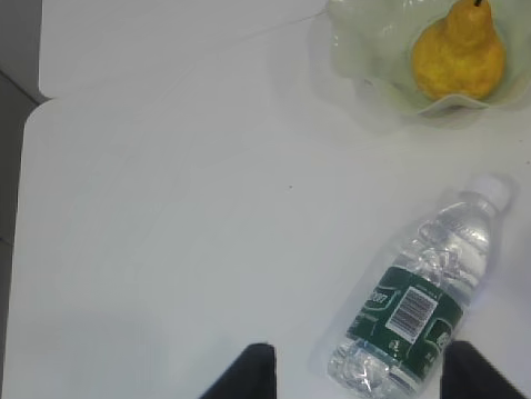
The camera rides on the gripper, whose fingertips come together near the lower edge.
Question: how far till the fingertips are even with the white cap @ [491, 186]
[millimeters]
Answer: 273 mm in the pointing direction.

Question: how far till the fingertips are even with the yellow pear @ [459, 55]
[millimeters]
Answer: 342 mm in the pointing direction.

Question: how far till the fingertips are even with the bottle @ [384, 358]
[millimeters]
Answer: 187 mm in the pointing direction.

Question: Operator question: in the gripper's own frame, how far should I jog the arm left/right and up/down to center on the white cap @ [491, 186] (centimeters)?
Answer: Move 9.8 cm to the right and 3.2 cm down.

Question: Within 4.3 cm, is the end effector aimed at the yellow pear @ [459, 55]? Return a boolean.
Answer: false

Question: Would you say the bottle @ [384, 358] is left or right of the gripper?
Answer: Right.

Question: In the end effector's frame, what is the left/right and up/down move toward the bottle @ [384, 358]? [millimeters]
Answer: Aligning the claw with the bottle @ [384, 358] in the gripper frame takes 20 mm to the right and 118 mm down.

